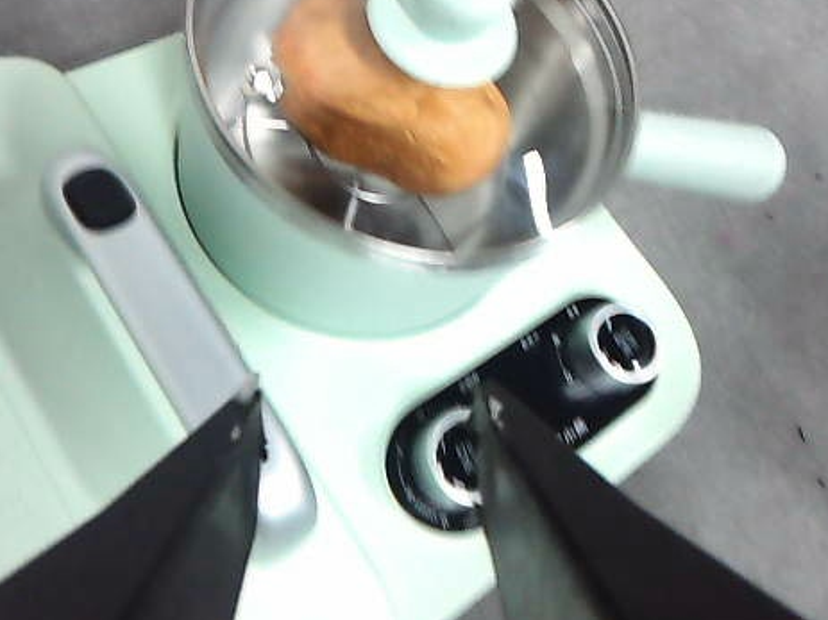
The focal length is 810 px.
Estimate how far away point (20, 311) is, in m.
0.263
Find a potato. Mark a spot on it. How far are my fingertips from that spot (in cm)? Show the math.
Where the fingertips would meet: pixel (377, 411), depth ~ 12.3 cm
Potato: pixel (426, 136), depth ~ 27.3 cm
Ahead = object depth - fingertip depth = 27.3 - 12.3 = 15.0 cm
Right of the fingertips ~ 1.8 cm
Down from the fingertips ~ -5.7 cm
Straight-line distance = sqrt(ahead**2 + right**2 + down**2) = sqrt(15.0**2 + 1.8**2 + (-5.7)**2) = 16.1 cm
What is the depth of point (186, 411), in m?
0.228
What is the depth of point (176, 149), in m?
0.330
